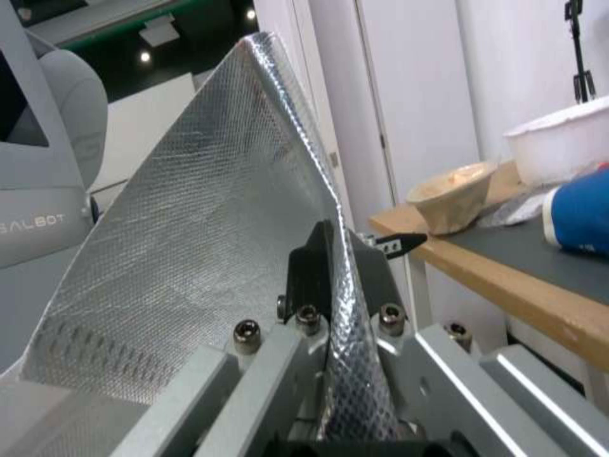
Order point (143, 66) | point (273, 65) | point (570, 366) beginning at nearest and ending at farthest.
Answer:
point (273, 65), point (570, 366), point (143, 66)

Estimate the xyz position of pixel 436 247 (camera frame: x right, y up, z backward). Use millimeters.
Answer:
(218, -22, -513)

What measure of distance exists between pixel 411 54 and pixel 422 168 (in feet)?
1.088

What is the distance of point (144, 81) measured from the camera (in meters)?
4.453

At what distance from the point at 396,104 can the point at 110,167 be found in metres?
2.806

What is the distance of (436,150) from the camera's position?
1.231 m

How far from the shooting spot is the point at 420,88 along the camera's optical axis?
1.191 meters

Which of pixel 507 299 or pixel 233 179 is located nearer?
pixel 233 179

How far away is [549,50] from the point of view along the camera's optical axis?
36.06 inches

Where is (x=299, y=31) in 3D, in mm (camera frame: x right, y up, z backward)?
(-22, 534, -1097)

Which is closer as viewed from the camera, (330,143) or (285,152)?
(285,152)

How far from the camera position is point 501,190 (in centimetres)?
68.8

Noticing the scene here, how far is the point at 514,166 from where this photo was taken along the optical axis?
0.861 m

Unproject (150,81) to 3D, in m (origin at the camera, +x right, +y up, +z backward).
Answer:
(-2.300, 1.649, -4.508)

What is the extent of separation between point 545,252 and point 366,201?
921mm

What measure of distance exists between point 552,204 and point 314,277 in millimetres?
369

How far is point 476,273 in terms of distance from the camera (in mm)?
382

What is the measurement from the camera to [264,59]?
137mm

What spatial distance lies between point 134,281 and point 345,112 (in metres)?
1.149

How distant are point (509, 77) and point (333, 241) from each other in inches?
49.60

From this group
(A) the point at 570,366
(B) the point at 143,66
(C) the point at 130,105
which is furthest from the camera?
(B) the point at 143,66

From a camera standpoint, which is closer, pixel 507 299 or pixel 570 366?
pixel 507 299

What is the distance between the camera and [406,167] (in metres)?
1.228
